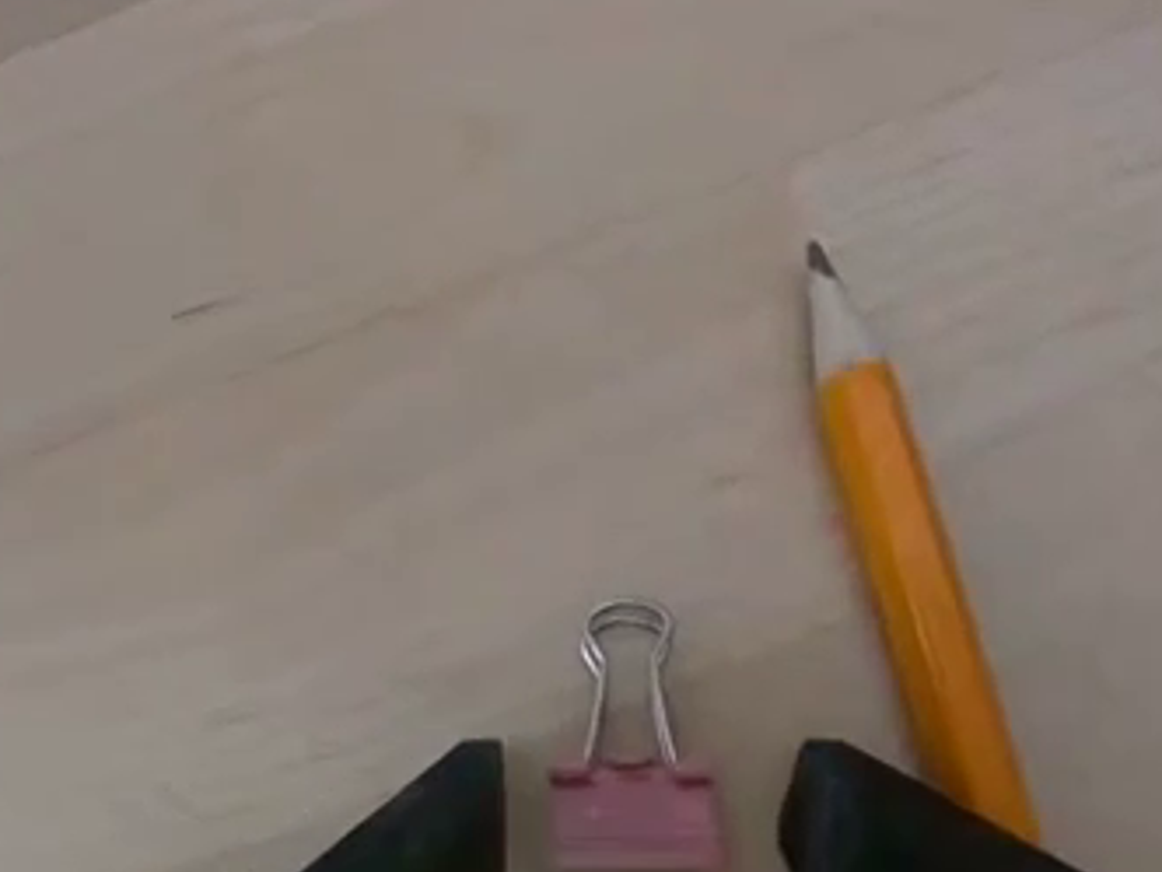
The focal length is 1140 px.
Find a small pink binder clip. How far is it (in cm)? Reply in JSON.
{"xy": [635, 807], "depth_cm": 10.7}
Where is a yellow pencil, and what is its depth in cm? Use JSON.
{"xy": [964, 737], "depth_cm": 10.2}
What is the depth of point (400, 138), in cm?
12.0
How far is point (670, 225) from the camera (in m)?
0.116
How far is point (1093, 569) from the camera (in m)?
0.107
